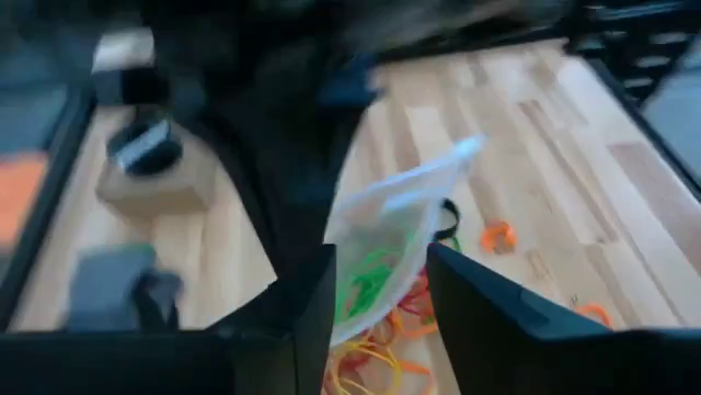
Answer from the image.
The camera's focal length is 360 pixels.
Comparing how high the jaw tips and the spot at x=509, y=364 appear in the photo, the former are higher.
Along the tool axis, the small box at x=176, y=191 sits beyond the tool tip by 10.4 inches.
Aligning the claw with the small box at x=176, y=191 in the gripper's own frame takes 7.9 inches left and 2.6 inches down.
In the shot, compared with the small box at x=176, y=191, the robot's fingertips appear lower.
